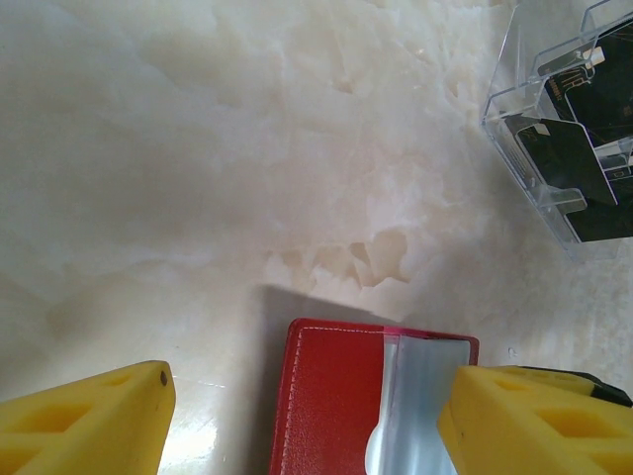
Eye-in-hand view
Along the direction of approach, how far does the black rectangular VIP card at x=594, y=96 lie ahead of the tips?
18.0 cm from the fingertips.
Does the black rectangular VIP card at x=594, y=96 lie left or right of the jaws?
Right, no doubt.
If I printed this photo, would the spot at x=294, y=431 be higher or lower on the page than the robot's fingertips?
The spot at x=294, y=431 is lower in the photo.
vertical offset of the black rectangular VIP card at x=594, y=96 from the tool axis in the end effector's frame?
You'd move 4.8 cm up.
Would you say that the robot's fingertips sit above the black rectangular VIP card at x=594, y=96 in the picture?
No.
